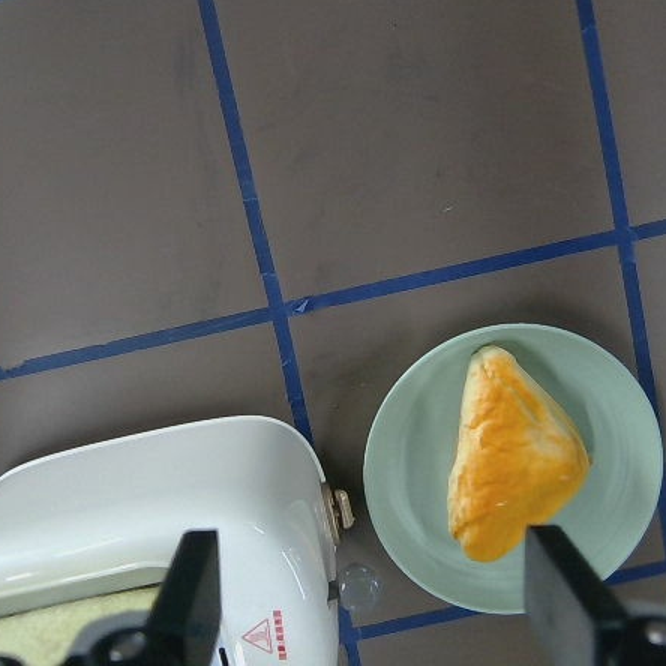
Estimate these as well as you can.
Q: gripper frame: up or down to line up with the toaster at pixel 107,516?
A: Down
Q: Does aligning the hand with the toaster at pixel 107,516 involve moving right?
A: No
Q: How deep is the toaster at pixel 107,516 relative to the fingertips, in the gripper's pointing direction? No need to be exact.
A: Roughly 0.17 metres
